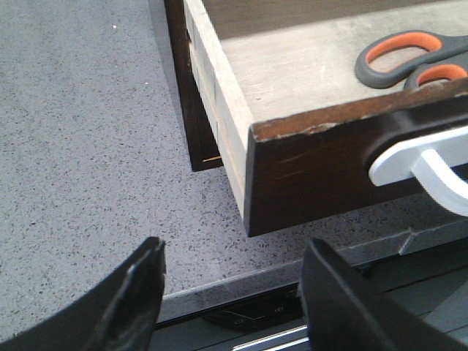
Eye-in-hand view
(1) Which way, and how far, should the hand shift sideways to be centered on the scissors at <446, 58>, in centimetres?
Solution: Close to 16 cm to the right.
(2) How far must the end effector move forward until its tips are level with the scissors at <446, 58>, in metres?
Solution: Still 0.18 m.
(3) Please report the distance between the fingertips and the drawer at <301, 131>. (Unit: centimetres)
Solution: That's about 5 cm.
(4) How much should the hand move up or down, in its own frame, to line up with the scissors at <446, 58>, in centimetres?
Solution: The gripper should go 5 cm up.
